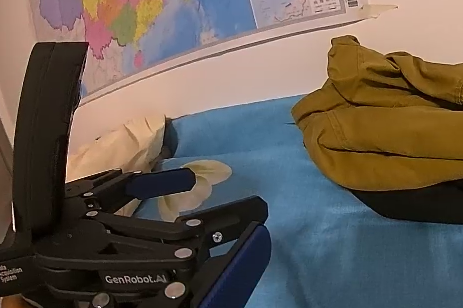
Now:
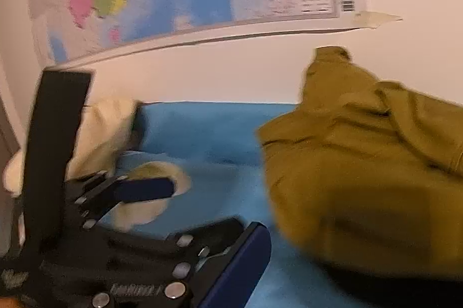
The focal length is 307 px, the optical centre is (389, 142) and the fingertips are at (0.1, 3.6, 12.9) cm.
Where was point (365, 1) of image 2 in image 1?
out of view
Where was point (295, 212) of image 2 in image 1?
[335, 157]
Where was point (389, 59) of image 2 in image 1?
[389, 41]
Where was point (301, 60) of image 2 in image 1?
[319, 53]
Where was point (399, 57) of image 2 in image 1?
[399, 37]
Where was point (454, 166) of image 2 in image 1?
[457, 98]
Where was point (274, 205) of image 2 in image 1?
[317, 158]
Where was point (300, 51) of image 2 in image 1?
[317, 46]
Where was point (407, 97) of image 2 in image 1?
[412, 60]
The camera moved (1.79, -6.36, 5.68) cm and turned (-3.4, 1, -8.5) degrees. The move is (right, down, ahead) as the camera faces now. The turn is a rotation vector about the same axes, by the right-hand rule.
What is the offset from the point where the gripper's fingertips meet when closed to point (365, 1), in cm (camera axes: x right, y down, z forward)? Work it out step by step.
Same point in image 1: out of view, so can't triangulate
Depth by eye ≈ 28.2 cm
Right of the camera ≈ -2.3 cm
Down from the camera ≈ -14.1 cm
Offset = (right, down, depth) − fingertips = (-2.3, -14.1, 28.2) − (0.1, 3.6, 12.9) = (-2.4, -17.7, 15.3) cm
Would closing now pinch that exact spot? no
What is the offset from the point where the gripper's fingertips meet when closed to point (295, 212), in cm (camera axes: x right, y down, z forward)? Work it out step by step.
Same point in image 1: (335, 157)
Lens distortion: small
Corrected for the turn = (335, 157) rotated by (3.4, -1, 8.5) degrees = (329, 130)
Disparity in y = 130 − 212 = -82 px
Pixels from centre = 130 − 142 = -12 px
Depth = (focal length × move down − pixels from centre × move ahead) ÷ disparity = (307 × (-6.36) − (-12) × 5.68) ÷ (-82) = (-1952.52 − (-68.16)) ÷ (-82) = -1884.36 ÷ (-82) = 23.0 cm
Right of the camera ≈ -7.4 cm
Down from the camera ≈ 5.5 cm
Offset = (right, down, depth) − fingertips = (-7.4, 5.5, 23.0) − (0.1, 3.6, 12.9) = (-7.5, 1.9, 10.1) cm
Would closing now pinch that exact spot? no
